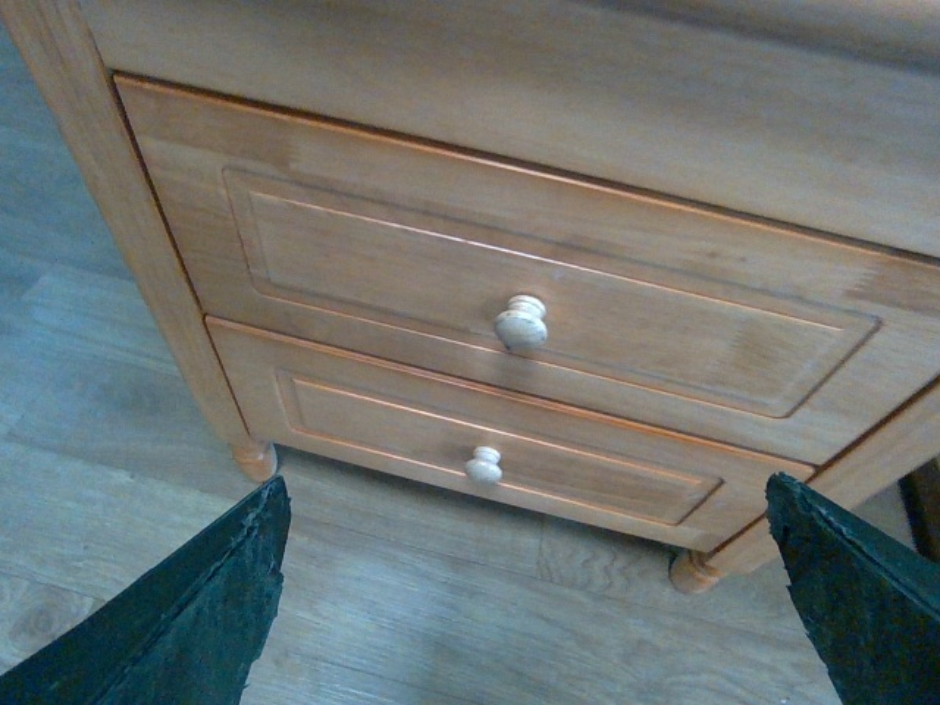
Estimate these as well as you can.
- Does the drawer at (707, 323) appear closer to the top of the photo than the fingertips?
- yes
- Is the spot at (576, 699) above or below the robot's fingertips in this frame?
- below
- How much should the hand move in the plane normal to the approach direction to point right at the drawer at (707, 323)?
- 9.7 cm right and 4.7 cm down
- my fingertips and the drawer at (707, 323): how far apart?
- 19.2 cm
